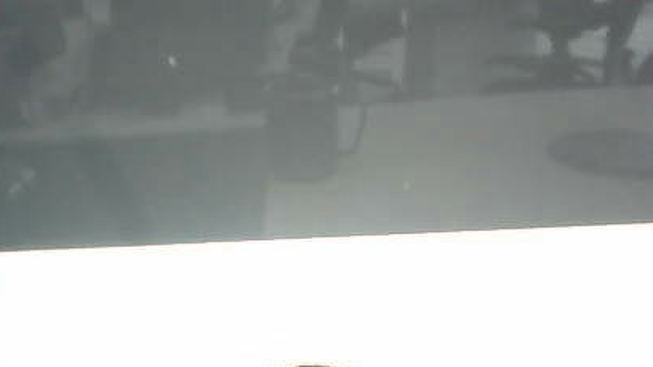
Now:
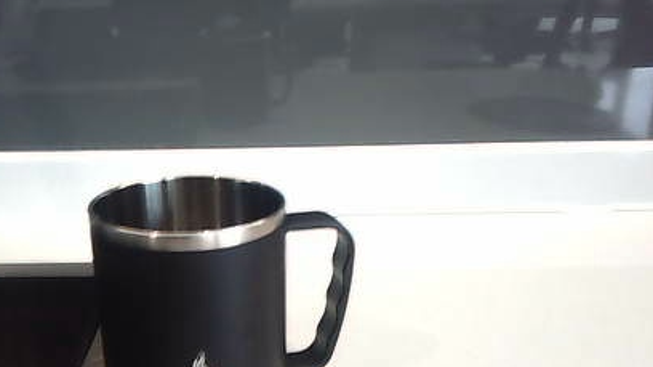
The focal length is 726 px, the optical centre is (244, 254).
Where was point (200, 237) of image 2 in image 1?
out of view
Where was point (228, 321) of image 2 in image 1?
out of view
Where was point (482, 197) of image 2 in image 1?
[577, 281]
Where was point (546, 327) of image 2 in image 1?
out of view
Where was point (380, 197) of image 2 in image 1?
[468, 283]
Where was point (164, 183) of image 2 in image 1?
out of view
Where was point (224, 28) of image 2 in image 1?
[303, 120]
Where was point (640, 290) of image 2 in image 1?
out of view
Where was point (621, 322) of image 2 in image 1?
out of view
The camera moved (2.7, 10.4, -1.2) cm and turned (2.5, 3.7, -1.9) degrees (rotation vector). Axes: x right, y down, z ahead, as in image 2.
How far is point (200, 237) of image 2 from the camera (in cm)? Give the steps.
Same point in image 1: out of view, so can't triangulate
Estimated depth ≈ 27.4 cm
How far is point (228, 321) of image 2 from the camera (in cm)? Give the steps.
Same point in image 1: out of view, so can't triangulate
Estimated depth ≈ 29.0 cm
